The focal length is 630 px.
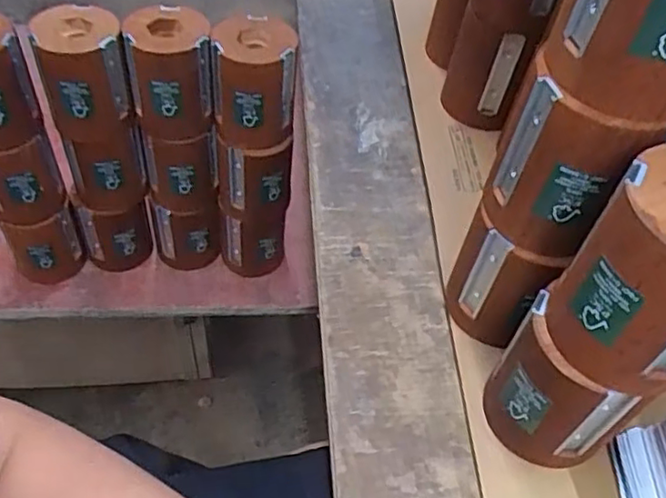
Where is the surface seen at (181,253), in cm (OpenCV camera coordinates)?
(-18.3, 0.6, 75.5)

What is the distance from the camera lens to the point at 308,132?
59.8cm

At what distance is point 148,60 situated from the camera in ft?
1.856

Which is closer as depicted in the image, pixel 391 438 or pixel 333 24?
pixel 391 438

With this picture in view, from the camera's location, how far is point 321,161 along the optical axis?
570 mm

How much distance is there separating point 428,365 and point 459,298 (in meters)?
0.054

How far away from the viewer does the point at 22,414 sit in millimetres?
311

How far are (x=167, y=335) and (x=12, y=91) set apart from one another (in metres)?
0.562

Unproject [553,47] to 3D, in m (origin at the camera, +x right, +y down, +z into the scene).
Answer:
(0.112, -0.102, 0.326)

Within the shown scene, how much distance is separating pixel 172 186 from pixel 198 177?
0.034m

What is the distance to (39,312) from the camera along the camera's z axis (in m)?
0.714

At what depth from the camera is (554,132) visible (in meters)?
0.328

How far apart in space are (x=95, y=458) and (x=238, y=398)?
0.872 m

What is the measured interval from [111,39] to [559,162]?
405 mm

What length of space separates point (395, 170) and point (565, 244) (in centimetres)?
23.6

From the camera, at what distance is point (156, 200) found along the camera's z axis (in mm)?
698

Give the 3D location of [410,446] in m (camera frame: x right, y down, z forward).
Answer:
(0.051, 0.130, 0.412)

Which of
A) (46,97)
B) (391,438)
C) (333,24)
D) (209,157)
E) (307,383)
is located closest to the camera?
(391,438)

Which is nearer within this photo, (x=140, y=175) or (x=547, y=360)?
(x=547, y=360)

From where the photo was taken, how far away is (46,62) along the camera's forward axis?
0.551m

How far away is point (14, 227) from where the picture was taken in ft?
2.192

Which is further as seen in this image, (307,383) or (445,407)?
(307,383)

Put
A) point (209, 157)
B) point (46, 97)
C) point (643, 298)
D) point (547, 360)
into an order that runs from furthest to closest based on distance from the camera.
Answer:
point (209, 157)
point (46, 97)
point (547, 360)
point (643, 298)
